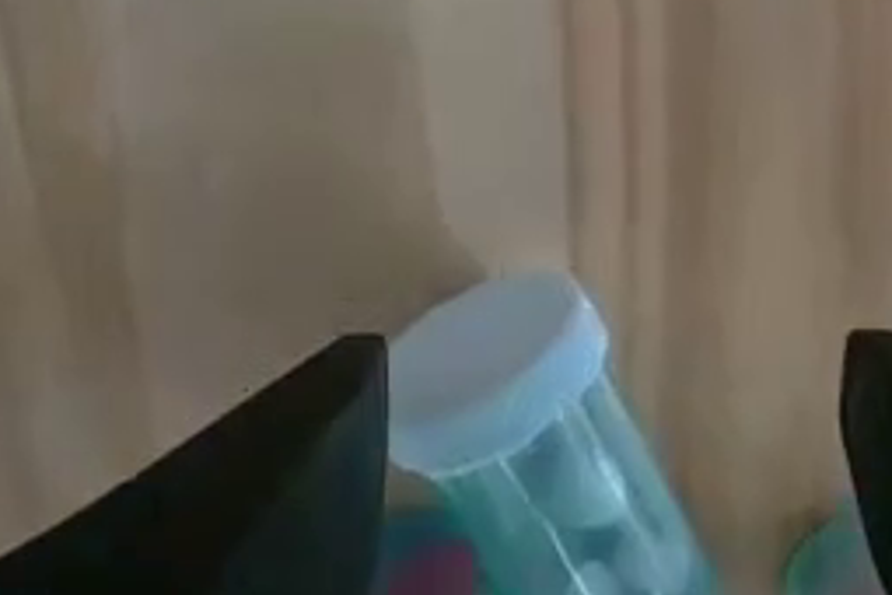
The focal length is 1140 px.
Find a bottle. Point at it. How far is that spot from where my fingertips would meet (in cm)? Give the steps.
Where the fingertips would meet: pixel (637, 377), depth ≈ 10.9 cm
Bottle: pixel (512, 425), depth ≈ 11.8 cm
Ahead = object depth − fingertip depth = 11.8 − 10.9 = 0.9 cm
Right of the fingertips ≈ -1.2 cm
Down from the fingertips ≈ 0.7 cm
Straight-line distance = √(ahead² + right² + down²) = √(0.9² + (-1.2)² + 0.7²) = 1.7 cm
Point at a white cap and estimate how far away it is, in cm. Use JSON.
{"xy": [494, 358], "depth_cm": 12.1}
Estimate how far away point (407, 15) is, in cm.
12.2
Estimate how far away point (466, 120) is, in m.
0.13
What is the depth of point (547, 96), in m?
0.13
